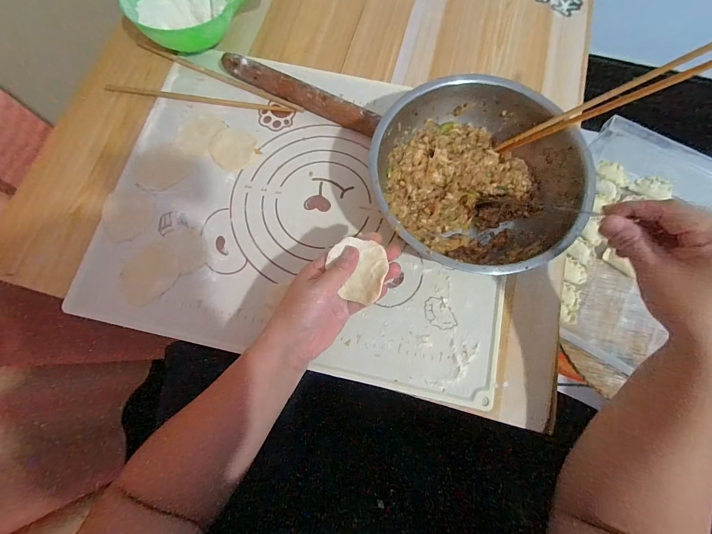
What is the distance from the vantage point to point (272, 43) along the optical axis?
1.544 feet

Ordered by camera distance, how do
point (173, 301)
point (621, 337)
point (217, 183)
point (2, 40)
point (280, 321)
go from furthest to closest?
point (2, 40), point (621, 337), point (217, 183), point (173, 301), point (280, 321)

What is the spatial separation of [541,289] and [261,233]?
34.9 cm

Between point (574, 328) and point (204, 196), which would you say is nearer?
point (204, 196)

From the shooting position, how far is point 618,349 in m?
0.45

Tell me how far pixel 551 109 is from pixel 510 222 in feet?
0.43

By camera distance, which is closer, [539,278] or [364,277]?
[364,277]

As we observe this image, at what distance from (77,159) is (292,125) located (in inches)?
11.16

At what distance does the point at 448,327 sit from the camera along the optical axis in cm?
36.8

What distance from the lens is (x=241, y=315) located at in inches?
14.58

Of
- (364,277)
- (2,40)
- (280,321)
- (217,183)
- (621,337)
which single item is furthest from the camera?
(2,40)

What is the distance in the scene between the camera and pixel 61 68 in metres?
0.65

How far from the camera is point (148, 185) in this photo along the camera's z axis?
0.41 metres

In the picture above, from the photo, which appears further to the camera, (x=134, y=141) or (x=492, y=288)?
(x=134, y=141)

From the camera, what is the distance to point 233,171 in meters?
0.41

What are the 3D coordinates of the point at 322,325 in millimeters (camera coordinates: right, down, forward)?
(-32, 55, 297)

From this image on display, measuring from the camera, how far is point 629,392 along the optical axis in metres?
0.28

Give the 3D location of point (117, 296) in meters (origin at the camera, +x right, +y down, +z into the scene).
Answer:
(-0.281, 0.034, 0.373)

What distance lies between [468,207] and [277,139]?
270 mm

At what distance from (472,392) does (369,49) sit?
492 millimetres

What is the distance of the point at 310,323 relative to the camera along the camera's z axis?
28.6 centimetres

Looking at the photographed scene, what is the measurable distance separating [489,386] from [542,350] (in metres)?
0.08

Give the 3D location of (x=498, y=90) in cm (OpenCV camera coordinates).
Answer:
(16.7, -20.7, 37.1)
